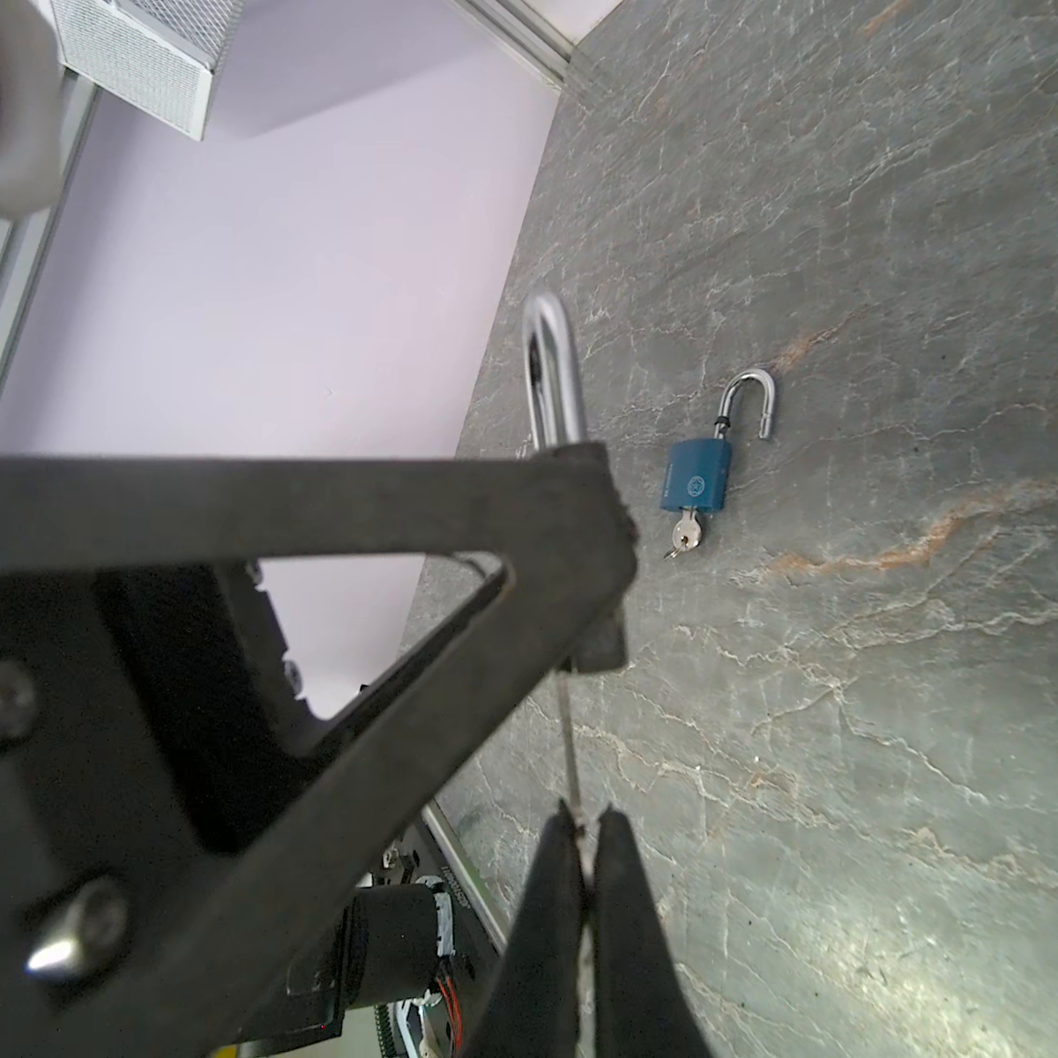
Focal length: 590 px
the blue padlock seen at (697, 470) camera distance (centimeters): 31.1
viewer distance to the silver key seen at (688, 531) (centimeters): 31.4
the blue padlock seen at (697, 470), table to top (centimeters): 1.5
